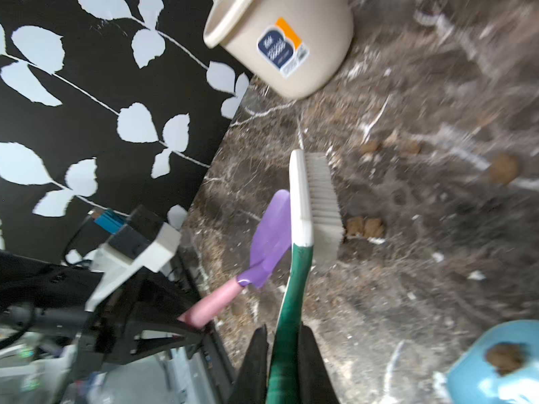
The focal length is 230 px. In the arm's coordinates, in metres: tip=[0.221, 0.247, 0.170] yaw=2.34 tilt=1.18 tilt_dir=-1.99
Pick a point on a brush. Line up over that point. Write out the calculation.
Brush: at (323, 203)
Going straight down, the gripper lands at: (406, 350)
Error right in the picture ≈ 0.012 m, after correcting for the viewing angle (in raw pixels, the point is left of the landing spot)
Error up in the picture ≈ 0.069 m
Picture right, in the arm's axes = (cos(yaw), sin(yaw)) = (cos(2.34), sin(2.34)) = (-0.696, 0.718)
Picture up, in the arm's axes = (-sin(yaw), cos(yaw)) = (-0.718, -0.696)
Move = error right × picture right + error up × picture up = 0.012 × (-0.696, 0.718) + 0.069 × (-0.718, -0.696) = (-0.058, -0.039) m
New position = tip + move = (0.221, 0.247) + (-0.058, -0.039) = (0.163, 0.208) m
Length of the move = √((-0.058)² + (-0.039)²) = 0.070 m
Lined up before moving (within 0.02 m)? 0.070 ≥ 0.02, so no
